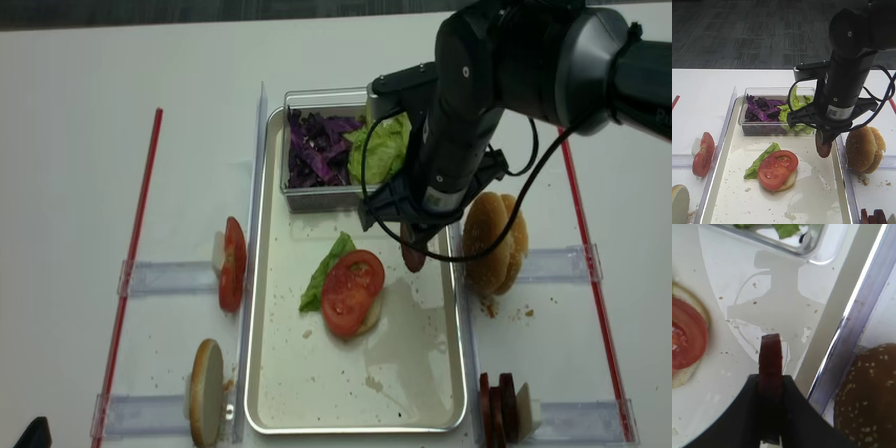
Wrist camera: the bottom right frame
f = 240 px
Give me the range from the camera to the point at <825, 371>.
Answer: 8.1 inches
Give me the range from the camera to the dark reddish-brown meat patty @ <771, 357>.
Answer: 3.9 inches
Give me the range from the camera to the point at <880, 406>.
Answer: 5.0 inches
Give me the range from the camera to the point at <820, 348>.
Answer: 7.8 inches
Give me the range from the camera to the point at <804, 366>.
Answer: 8.0 inches
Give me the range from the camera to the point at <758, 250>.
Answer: 6.9 inches
